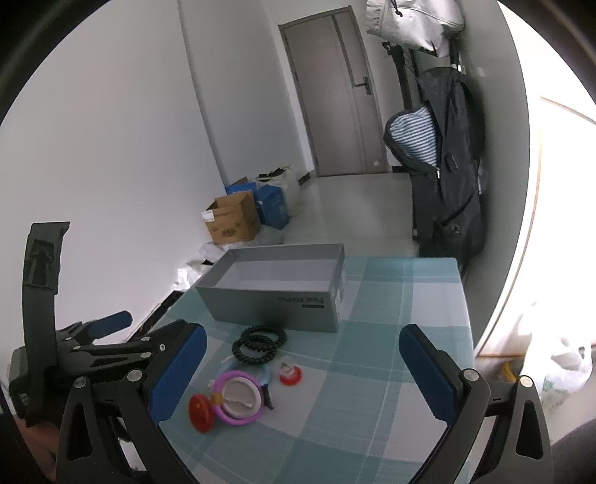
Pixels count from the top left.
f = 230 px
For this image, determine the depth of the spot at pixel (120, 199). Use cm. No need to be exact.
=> The spot at pixel (120, 199) sits about 78 cm away.
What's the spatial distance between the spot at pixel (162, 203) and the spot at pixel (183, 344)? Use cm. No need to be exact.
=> Best guess: 118 cm.
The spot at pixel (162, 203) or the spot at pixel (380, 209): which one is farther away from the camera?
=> The spot at pixel (380, 209), I'd say.
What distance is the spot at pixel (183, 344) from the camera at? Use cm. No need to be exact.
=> I'd estimate 8 cm.
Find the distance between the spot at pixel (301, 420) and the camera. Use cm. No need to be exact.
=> 17 cm, roughly.
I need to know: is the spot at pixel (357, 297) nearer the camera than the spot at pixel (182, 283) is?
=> yep
